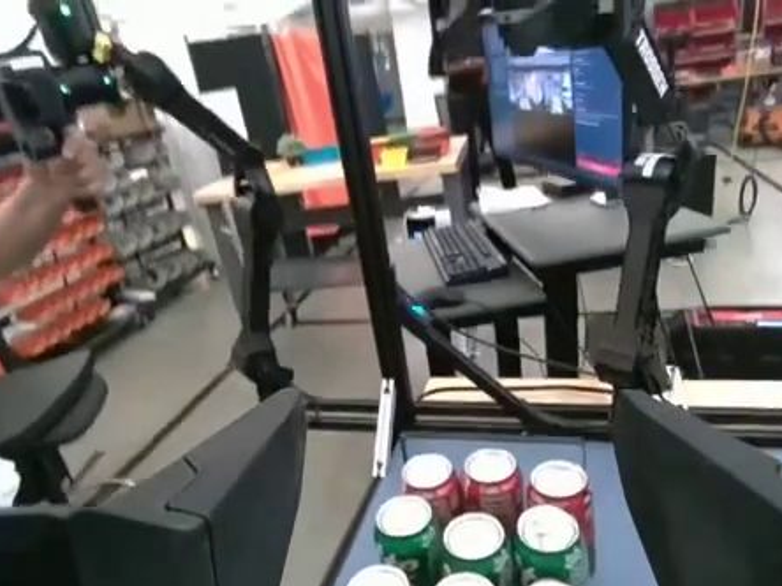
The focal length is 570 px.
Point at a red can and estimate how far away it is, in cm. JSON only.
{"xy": [495, 481], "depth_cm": 57.7}
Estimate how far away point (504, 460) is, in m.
0.602
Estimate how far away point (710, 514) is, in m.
0.076
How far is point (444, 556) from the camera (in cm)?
51.5
